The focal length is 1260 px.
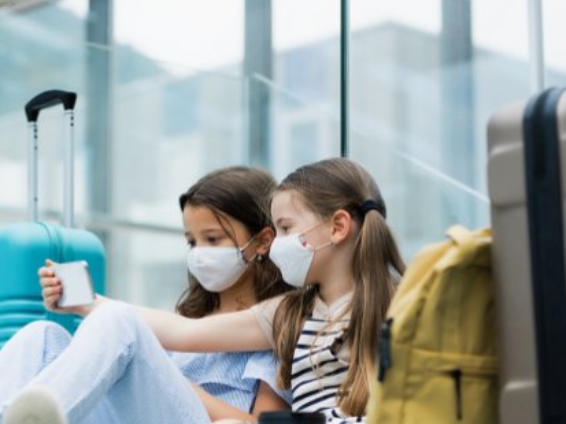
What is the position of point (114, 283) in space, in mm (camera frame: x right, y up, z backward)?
(-565, -241, -4214)

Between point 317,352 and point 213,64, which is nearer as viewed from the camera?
point 317,352

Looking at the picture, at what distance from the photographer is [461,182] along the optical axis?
9.07ft

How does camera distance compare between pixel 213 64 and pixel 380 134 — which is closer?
pixel 380 134

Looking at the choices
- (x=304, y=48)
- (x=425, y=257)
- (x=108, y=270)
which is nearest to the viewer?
(x=425, y=257)

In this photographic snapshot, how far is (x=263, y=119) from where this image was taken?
3543 millimetres

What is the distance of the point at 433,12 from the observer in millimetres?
2976

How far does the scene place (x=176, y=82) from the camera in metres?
3.88

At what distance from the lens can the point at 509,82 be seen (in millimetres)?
2808

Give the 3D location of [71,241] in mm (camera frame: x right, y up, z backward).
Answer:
(-476, -66, -2836)

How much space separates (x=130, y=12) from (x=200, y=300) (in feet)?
7.79

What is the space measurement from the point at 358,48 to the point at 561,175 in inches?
60.8

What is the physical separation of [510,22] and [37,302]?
1.24 meters

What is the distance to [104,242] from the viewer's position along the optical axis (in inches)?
161

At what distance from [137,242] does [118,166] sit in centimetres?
26

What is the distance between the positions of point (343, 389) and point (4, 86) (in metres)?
2.08

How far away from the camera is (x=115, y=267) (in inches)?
165

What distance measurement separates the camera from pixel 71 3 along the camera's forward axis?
4626 mm

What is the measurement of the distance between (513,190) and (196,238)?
2.91 ft

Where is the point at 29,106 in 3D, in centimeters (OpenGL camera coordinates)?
(-60, 25, -296)

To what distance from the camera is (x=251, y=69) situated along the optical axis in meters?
3.73

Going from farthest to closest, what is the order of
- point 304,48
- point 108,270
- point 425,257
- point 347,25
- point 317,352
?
point 108,270 > point 304,48 > point 347,25 > point 317,352 > point 425,257

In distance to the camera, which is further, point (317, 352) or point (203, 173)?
point (203, 173)
